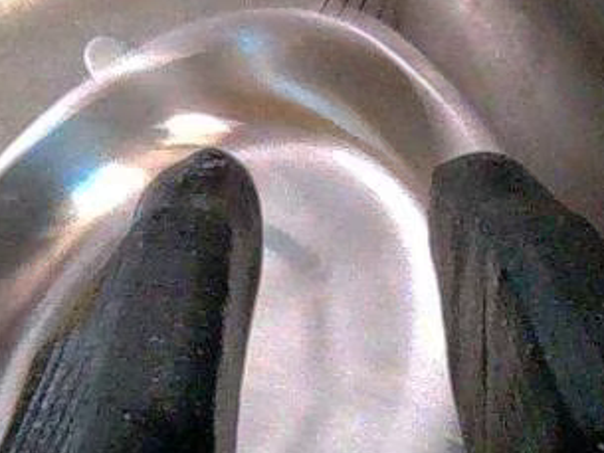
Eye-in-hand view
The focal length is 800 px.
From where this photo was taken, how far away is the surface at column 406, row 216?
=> 0.158m.
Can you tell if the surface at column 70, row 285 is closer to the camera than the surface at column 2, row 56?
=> Yes.
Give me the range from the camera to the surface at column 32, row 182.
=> 0.205m.
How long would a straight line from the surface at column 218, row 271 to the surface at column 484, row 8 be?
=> 0.150m.
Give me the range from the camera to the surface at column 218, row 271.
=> 0.073m.
